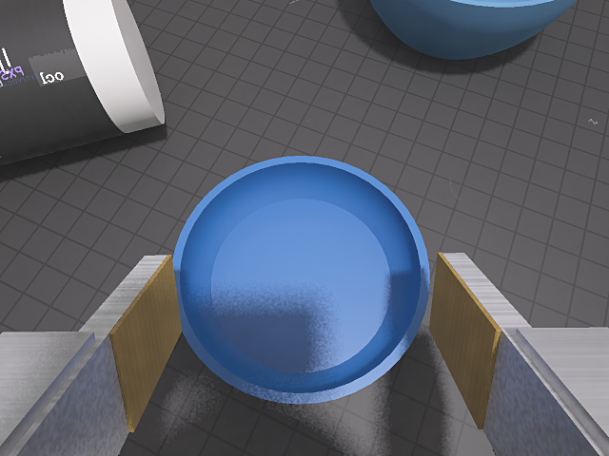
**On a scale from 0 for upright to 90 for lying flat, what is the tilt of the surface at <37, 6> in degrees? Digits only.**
89

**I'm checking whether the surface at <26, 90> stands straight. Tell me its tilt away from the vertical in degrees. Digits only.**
33

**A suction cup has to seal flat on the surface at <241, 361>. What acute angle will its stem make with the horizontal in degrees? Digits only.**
42

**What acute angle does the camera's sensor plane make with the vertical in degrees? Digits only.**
67

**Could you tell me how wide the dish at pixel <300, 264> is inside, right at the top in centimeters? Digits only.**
7.8

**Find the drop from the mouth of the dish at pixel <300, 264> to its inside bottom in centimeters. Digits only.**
1.6

